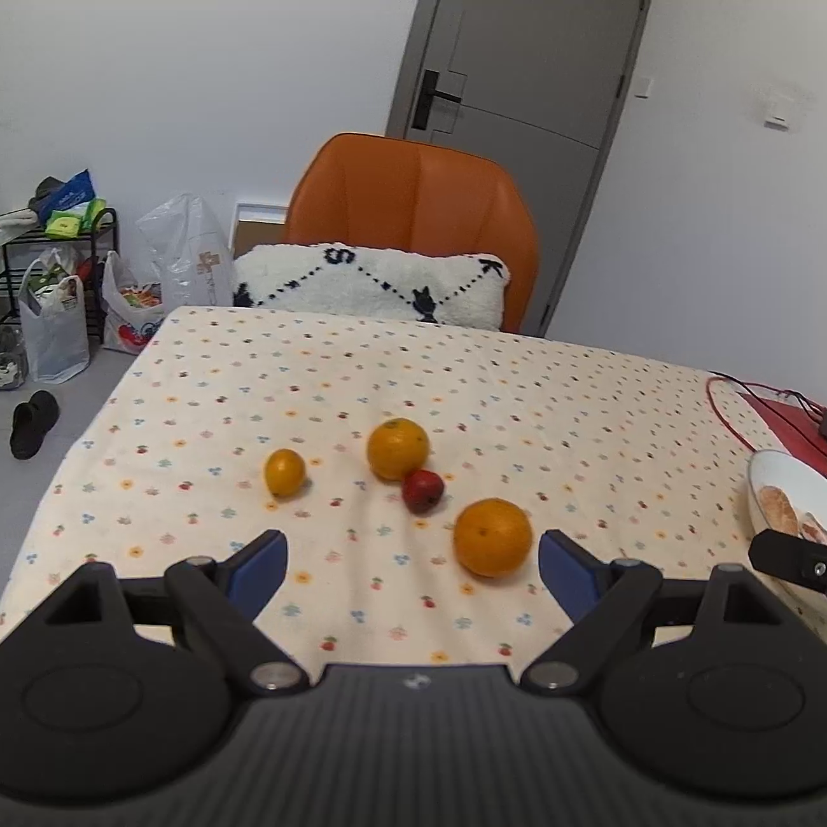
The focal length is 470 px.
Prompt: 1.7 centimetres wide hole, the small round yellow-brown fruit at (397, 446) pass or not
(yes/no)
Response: no

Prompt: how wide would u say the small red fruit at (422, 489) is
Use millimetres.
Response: 25 millimetres

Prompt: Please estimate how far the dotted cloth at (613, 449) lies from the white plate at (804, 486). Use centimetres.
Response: 23.6 centimetres

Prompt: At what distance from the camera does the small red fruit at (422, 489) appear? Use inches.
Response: 10.6 inches

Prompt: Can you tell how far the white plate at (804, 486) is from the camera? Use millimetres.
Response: 362 millimetres

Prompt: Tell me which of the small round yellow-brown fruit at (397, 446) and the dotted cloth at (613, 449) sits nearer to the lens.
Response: the small round yellow-brown fruit

